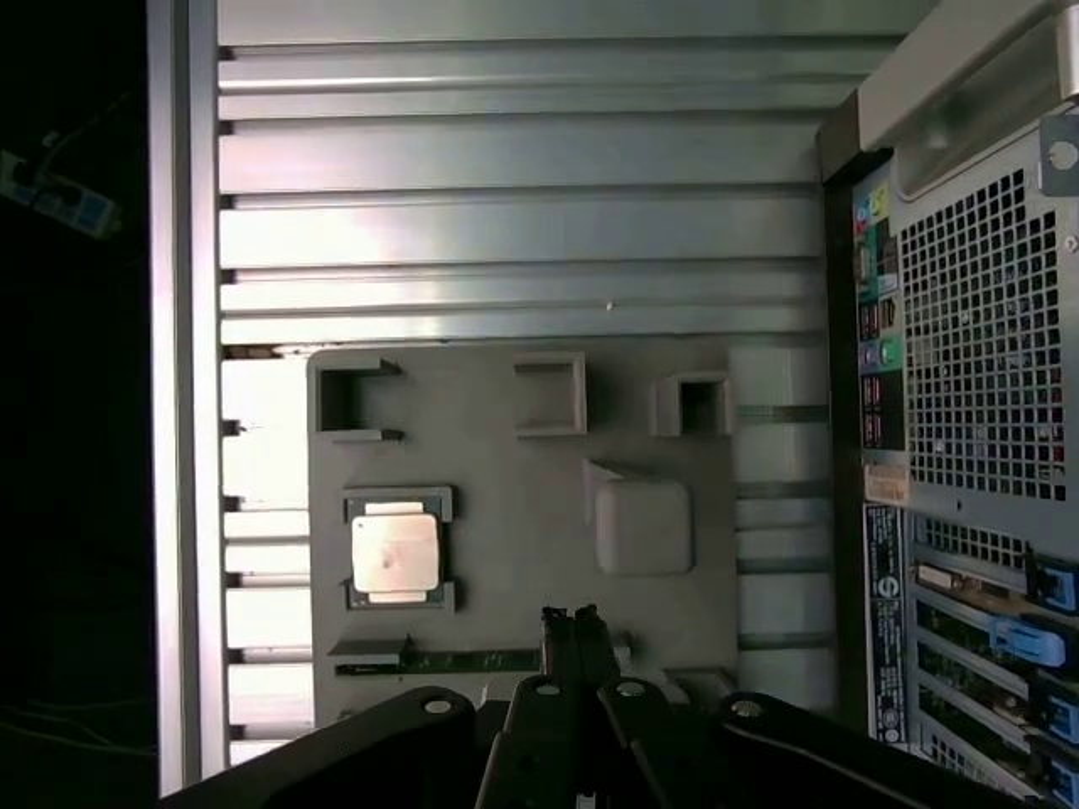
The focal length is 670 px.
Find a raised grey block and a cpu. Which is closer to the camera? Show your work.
Raised grey block: pixel (643, 521), depth ≈ 20.2 cm
Cpu: pixel (395, 551), depth ≈ 32.6 cm
Comparison: 20.2 < 32.6
Closer: raised grey block
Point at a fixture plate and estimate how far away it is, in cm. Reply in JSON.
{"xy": [504, 455], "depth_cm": 34.1}
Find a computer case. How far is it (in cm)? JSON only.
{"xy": [987, 339], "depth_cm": 24.0}
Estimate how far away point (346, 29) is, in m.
0.352
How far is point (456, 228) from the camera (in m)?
0.350
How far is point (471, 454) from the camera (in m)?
0.341
